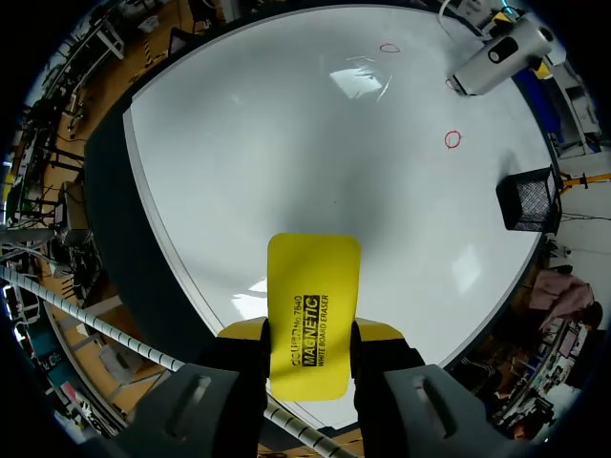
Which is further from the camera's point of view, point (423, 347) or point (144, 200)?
point (423, 347)

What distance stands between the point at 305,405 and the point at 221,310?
163mm

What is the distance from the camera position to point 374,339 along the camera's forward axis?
0.08 meters

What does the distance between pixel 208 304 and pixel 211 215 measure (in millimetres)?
90

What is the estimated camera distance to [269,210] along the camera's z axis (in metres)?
0.18

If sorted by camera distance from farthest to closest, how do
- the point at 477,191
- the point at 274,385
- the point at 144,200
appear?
the point at 477,191, the point at 144,200, the point at 274,385

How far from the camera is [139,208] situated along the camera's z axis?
168 mm

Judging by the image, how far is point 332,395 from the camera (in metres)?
0.09

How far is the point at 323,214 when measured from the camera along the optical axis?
18.1 cm

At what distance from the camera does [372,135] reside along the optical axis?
0.18 metres

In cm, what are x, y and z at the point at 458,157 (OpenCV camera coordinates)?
(18.6, -9.5, 18.9)

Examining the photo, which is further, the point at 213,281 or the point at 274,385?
the point at 213,281

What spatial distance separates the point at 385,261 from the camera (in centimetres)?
18.6

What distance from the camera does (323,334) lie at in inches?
3.61

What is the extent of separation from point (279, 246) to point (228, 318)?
13.3 cm

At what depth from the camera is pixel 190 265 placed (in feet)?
0.57

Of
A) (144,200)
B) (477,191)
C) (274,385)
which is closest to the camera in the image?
(274,385)

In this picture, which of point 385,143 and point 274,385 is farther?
point 385,143

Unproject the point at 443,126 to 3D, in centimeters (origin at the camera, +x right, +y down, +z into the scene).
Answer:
(16.8, -13.6, 18.7)

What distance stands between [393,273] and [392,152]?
4.88 inches

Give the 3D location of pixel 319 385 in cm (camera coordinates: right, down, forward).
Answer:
(0.5, 8.6, 9.0)

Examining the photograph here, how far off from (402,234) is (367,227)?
3.9cm
